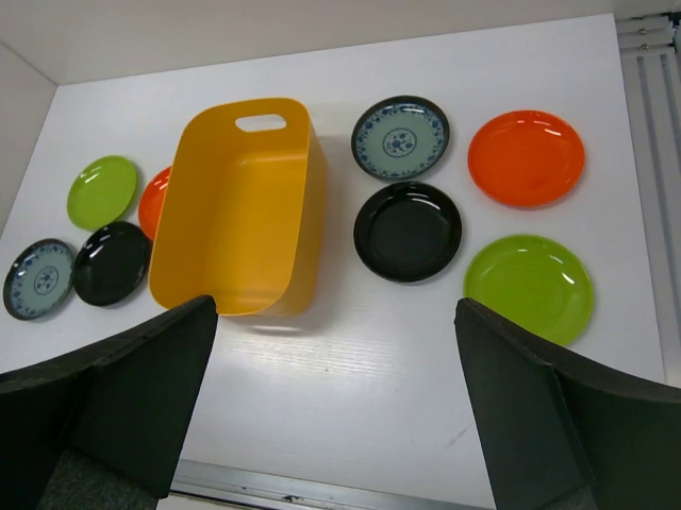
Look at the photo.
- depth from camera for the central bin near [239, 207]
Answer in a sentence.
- The central bin near [239, 207] sits 682 millimetres from the camera.
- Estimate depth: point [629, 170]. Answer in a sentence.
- Point [629, 170] appears at a camera distance of 550 millimetres.
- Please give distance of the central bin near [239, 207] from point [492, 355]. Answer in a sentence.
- Between the central bin near [239, 207] and point [492, 355], the distance is 620 millimetres.
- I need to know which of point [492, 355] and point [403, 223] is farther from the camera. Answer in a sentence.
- Comparing point [403, 223] and point [492, 355], the more distant object is point [403, 223].
